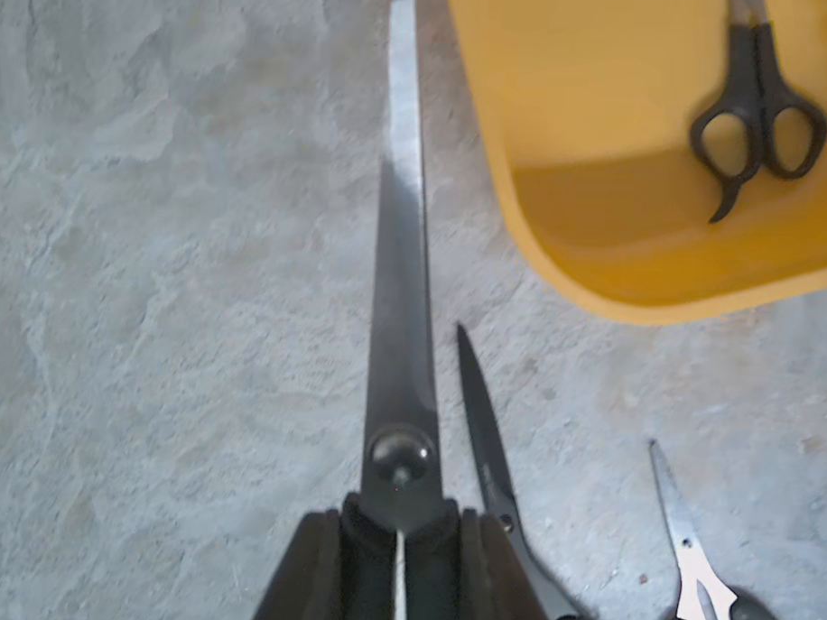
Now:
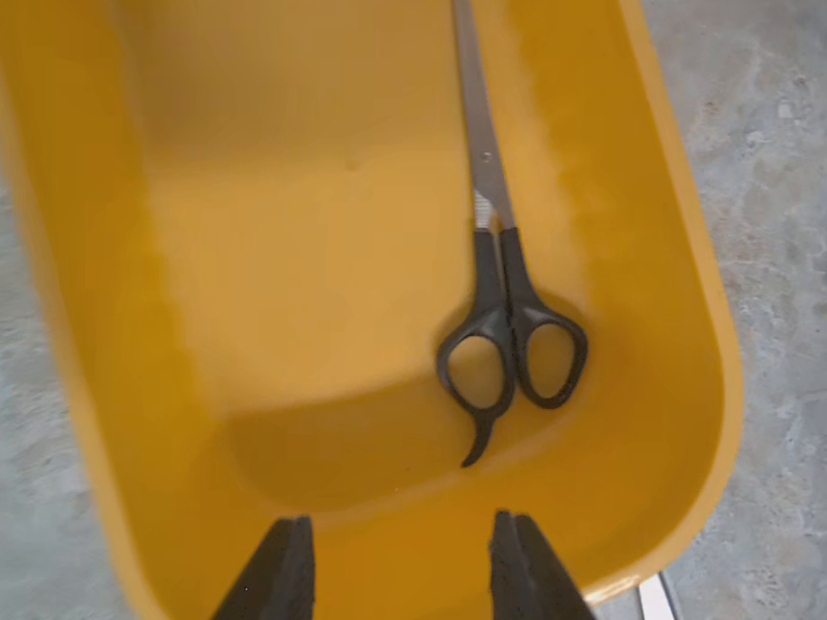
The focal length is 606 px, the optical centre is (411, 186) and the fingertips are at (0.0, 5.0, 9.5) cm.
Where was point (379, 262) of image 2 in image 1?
[645, 48]
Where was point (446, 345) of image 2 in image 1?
[700, 121]
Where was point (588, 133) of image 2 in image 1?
out of view
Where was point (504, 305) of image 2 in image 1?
[754, 86]
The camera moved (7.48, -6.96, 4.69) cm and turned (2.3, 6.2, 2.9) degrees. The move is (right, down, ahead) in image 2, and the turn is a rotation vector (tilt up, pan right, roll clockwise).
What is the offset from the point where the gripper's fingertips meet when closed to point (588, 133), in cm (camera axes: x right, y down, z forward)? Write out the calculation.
Match in image 1: out of view, so can't triangulate
Estimated depth ≈ 19.4 cm
Right of the camera = (x - centre x) × depth / focal length = (588 - 411) × 19.4 / 606 = 5.7 cm
Down from the camera = (y - centre y) × depth / focal length = (133 - 186) × 19.4 / 606 = -1.7 cm
Offset = (right, down, depth) - fingertips = (5.7, -1.7, 19.4) - (0.0, 5.0, 9.5) = (5.7, -6.7, 9.9) cm
Would closing now pinch that exact spot? no
